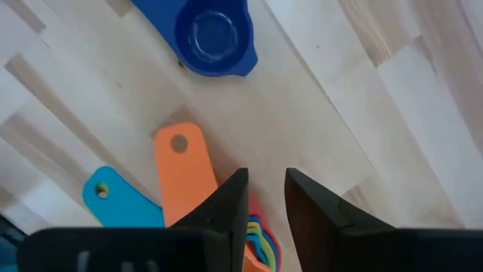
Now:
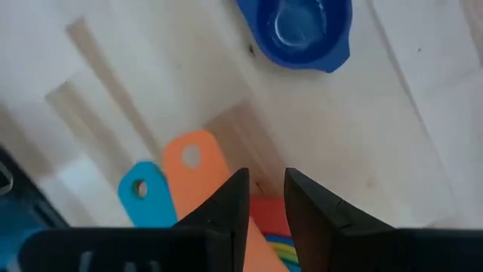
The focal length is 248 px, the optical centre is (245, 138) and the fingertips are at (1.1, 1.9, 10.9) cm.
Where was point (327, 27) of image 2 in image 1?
[238, 39]
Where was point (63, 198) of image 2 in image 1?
[30, 221]
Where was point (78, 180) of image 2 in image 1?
[42, 203]
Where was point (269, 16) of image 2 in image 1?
[187, 36]
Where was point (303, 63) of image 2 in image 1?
[223, 71]
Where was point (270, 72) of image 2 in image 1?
[199, 80]
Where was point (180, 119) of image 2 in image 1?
[127, 129]
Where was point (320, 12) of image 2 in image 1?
[230, 27]
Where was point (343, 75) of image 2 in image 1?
[259, 76]
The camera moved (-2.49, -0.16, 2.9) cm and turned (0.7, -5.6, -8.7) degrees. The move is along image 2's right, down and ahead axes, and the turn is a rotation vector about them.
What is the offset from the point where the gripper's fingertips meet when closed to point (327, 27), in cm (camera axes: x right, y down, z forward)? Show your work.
In image 1: (238, 39)
Lens distortion: small
Without the rotation = (238, 39) rotated by (-0.7, 5.6, 8.7) degrees = (277, 44)
Parallax in x = 277 - 327 = -50 px
Pixels from centre = 277 - 245 = 32 px
Depth = (focal length * move right - pixels from centre * move ahead) / parallax = (248 * (-2.49) - 32 * 2.9) / (-50) = (-617.52 - 92.8) / (-50) = -710.32 / (-50) = 14.2 cm
Right of the camera = (x - centre x) * depth / focal length = (327 - 245) * 14.2 / 248 = 4.7 cm
Down from the camera = (y - centre y) * depth / focal length = (27 - 138) * 14.2 / 248 = -6.4 cm
From the fingertips = (right, down, depth) - fingertips = (4.7, -6.4, 14.2) - (1.1, 1.9, 10.9) = (3.6, -8.3, 3.3) cm
Would closing now pinch that exact spot? no
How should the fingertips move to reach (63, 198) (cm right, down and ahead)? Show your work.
In image 1: (30, 221)
Lens distortion: small
Without the rotation = (30, 221) rotated by (-0.7, 5.6, 8.7) degrees = (59, 189)
Parallax in y = 189 - 198 = -9 px, too small to triangulate
Estimated depth ~ 19.1 cm
Right of the camera ~ -14.3 cm
Down from the camera ~ 4.7 cm
From the fingertips = (right, down, depth) - fingertips = (-14.3, 4.7, 19.1) - (1.1, 1.9, 10.9) = (-15.4, 2.8, 8.2) cm
Would closing now pinch that exact spot? no
